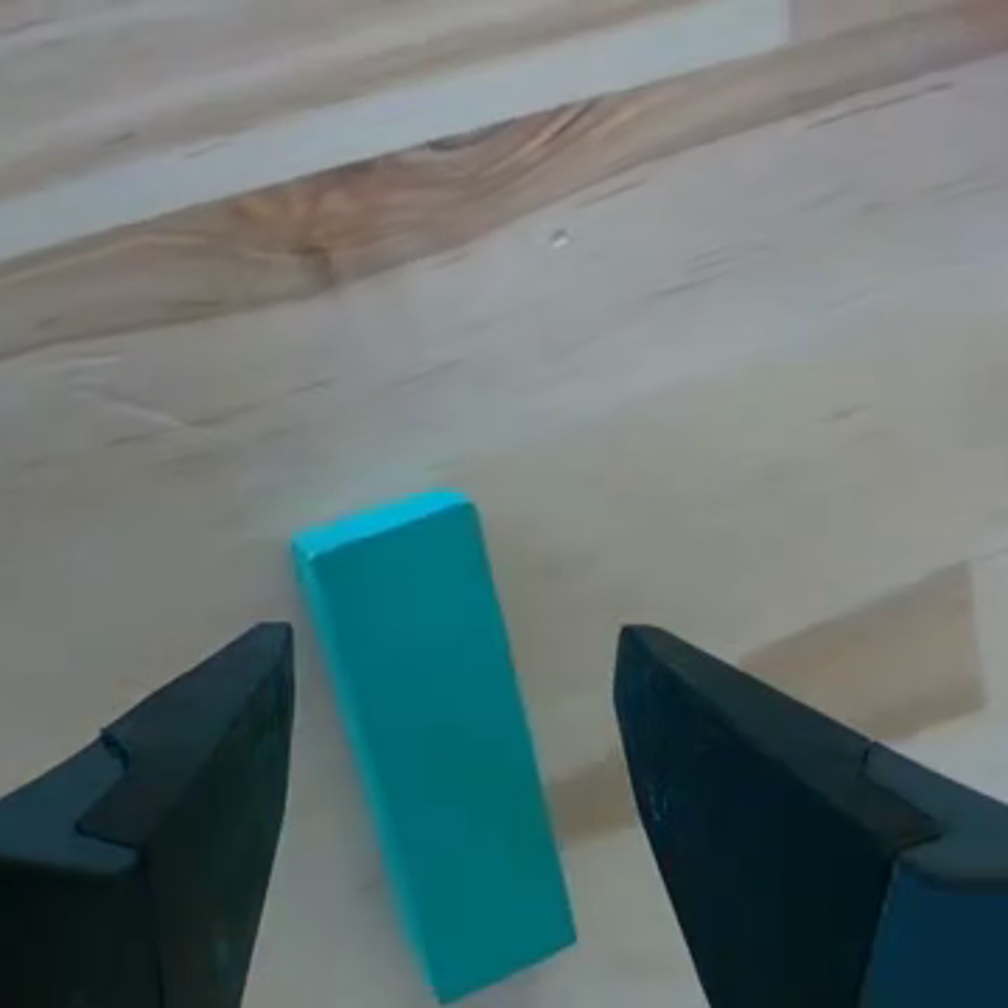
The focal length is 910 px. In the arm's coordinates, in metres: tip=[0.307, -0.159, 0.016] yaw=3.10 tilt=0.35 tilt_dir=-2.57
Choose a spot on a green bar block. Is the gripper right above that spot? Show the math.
Green bar block: at (432, 735)
Going straight down, the gripper lands at: (424, 633)
Error right in the picture ≈ 0.002 m
Error up in the picture ≈ -0.016 m
Picture right, in the arm's axes = (cos(yaw), sin(yaw)) = (cos(3.10), sin(3.10)) = (-0.999, 0.042)
Picture up, in the arm's axes = (-sin(yaw), cos(yaw)) = (-0.042, -0.999)
Move = error right × picture right + error up × picture up = 0.002 × (-0.999, 0.042) + (-0.016) × (-0.042, -0.999) = (-0.001, 0.016) m
Target = tip + move = (0.307, -0.159) + (-0.001, 0.016) = (0.306, -0.143) m
Length of the move = √((-0.001)² + 0.016²) = 0.016 m
Lined up (within 0.02 m)? 0.016 < 0.02, so yes
